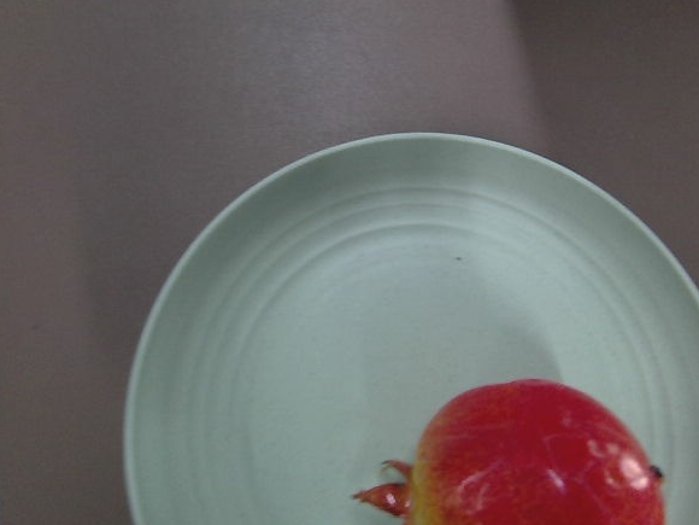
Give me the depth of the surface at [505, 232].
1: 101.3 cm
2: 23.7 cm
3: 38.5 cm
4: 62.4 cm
2: 23.7 cm
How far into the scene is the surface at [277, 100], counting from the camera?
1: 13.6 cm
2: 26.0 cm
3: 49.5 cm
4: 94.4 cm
2: 26.0 cm
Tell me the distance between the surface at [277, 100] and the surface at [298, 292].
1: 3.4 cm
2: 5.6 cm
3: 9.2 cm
3: 9.2 cm
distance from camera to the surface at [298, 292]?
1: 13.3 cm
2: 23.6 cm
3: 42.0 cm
2: 23.6 cm
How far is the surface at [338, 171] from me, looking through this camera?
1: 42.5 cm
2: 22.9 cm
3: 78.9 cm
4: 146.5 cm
2: 22.9 cm
